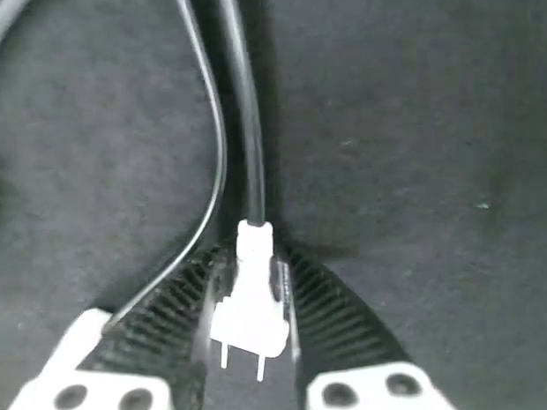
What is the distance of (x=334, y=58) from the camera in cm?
9.0

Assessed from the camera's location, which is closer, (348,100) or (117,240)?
(348,100)

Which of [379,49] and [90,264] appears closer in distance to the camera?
[379,49]

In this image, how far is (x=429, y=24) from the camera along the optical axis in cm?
8.6

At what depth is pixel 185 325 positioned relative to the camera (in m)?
0.094

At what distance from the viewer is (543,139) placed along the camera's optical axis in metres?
0.098

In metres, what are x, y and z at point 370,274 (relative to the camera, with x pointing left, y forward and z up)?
(-0.030, 0.123, -0.021)

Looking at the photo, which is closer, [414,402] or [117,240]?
[414,402]

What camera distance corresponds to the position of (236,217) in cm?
11.4

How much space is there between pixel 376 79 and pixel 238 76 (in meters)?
0.032

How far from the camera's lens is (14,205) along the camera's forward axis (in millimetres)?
114

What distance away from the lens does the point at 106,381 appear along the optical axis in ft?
0.259

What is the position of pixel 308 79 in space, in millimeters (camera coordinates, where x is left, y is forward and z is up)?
(-8, 93, 29)

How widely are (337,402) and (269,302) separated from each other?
0.043 m

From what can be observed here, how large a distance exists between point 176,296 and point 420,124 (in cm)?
7.4

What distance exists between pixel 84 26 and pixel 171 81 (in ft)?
0.070

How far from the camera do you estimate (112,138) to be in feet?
0.334
